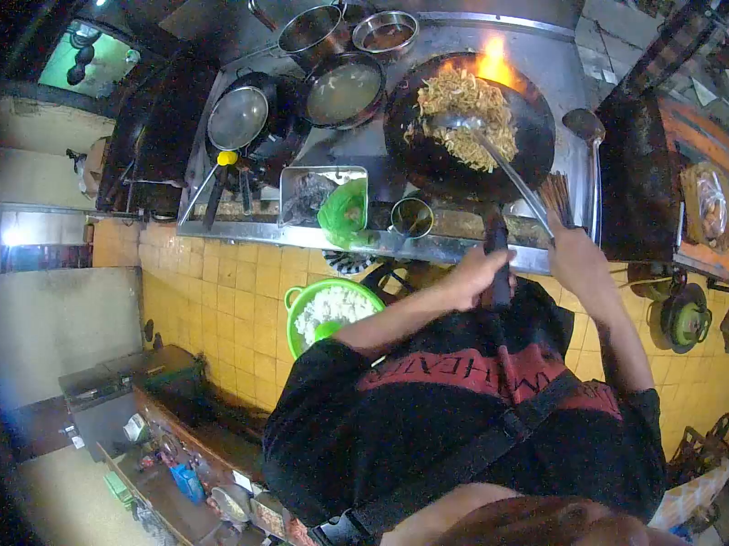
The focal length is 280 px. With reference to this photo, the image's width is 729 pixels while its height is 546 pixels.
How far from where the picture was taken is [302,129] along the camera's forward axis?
0.78m

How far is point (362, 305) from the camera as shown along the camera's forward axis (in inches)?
32.73

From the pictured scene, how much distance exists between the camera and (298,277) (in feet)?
5.30

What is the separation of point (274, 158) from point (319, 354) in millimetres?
673

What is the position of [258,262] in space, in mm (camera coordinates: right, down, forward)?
(-674, -68, 1700)

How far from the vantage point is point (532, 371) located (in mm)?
222

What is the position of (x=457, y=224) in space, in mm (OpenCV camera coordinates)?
(248, -130, 716)

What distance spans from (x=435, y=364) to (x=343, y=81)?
0.83m

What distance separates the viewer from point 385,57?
2.228 ft

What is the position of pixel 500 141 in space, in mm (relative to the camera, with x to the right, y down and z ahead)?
(305, -303, 538)

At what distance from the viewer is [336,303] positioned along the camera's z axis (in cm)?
86.4

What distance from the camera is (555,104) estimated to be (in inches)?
22.38

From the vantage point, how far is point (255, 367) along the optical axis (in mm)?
1727

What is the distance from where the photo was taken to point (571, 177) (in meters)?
0.57
